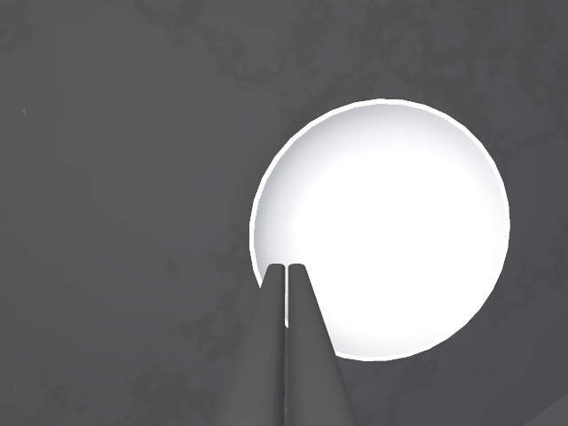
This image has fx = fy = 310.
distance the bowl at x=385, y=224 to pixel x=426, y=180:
0.047 m.
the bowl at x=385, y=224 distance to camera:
0.260 m.
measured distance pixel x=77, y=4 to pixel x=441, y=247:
0.332 m.
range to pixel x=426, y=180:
0.250 m.
